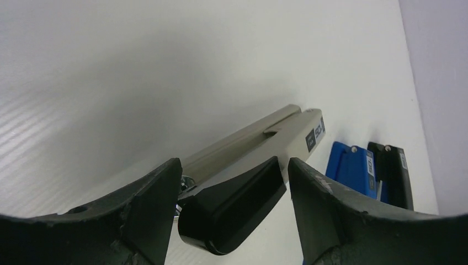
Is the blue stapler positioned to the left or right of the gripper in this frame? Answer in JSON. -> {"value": "right"}
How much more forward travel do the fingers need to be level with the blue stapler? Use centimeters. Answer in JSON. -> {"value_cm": 4.9}
